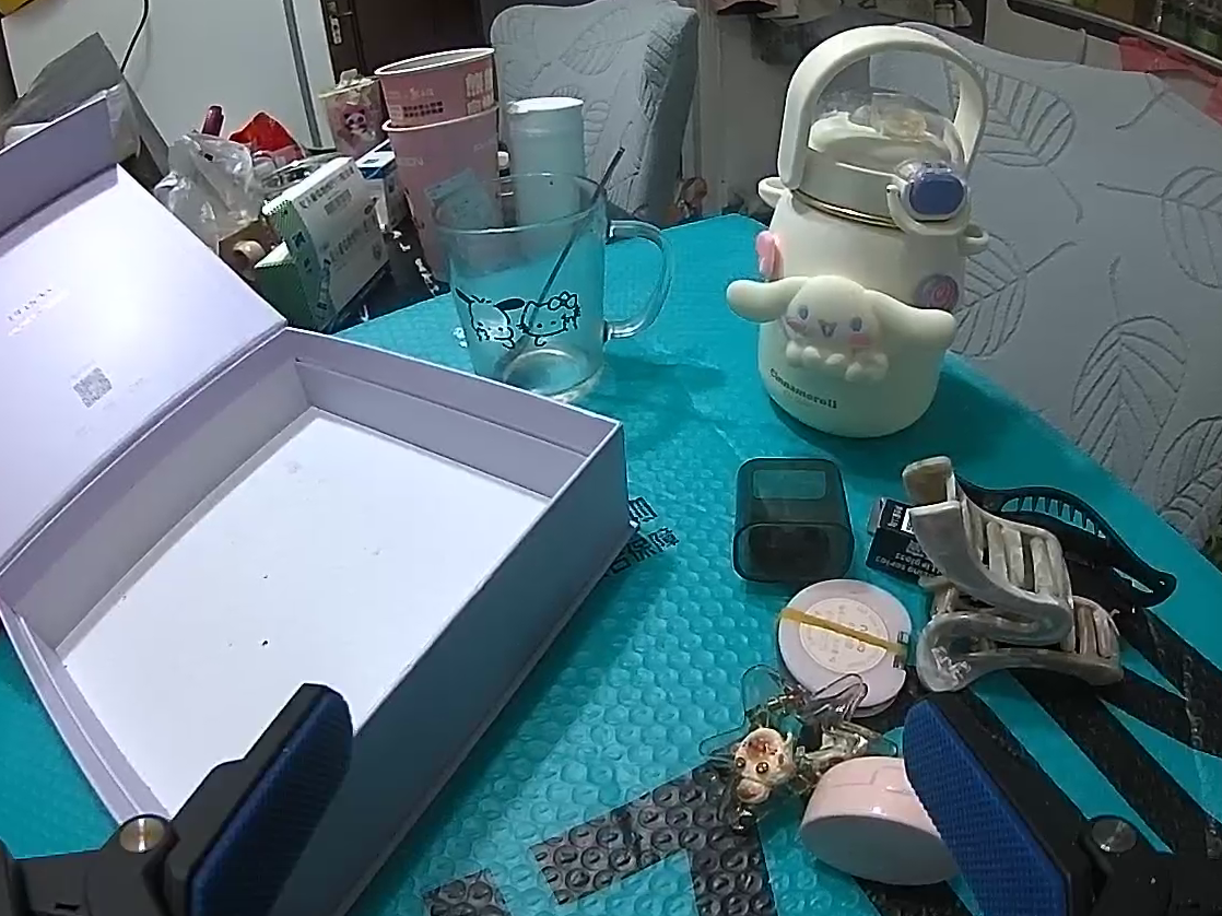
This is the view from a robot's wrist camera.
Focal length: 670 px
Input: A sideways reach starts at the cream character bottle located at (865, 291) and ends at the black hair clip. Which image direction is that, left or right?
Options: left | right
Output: right
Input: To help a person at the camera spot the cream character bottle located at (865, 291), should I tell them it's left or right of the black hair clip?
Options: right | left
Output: left
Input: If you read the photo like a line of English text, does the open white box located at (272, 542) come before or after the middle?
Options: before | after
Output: before
